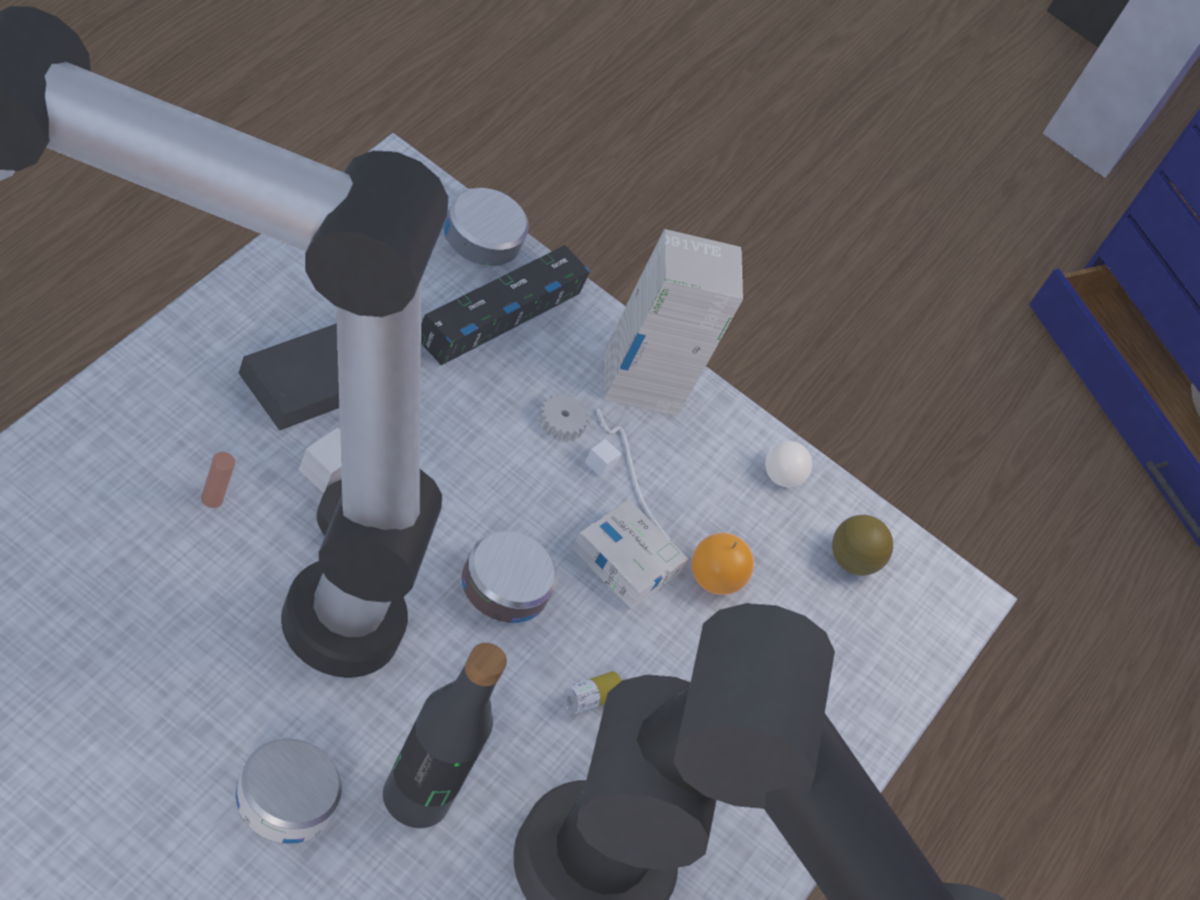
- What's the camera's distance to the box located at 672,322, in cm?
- Approx. 219 centimeters.
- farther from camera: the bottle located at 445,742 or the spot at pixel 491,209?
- The spot at pixel 491,209.
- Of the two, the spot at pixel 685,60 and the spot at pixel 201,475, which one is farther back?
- The spot at pixel 685,60.
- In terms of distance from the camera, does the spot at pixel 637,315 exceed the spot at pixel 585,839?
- Yes.
